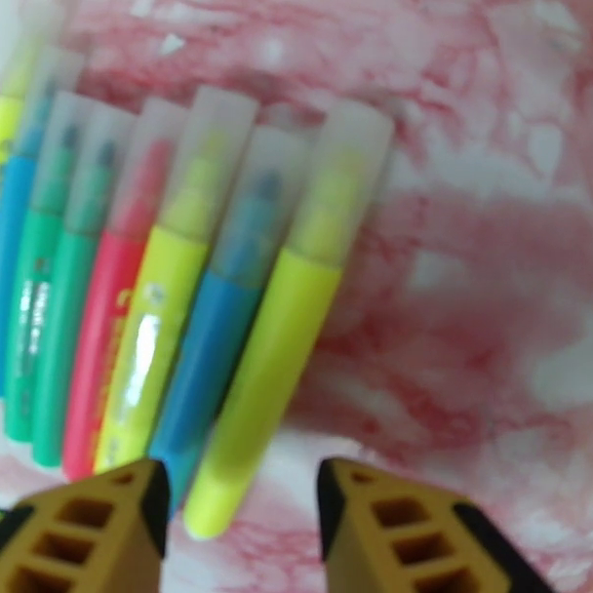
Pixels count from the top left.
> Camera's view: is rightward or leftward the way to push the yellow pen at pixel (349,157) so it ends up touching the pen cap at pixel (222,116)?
leftward
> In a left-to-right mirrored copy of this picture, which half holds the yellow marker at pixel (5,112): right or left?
right
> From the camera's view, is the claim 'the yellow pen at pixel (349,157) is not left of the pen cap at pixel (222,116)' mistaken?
no
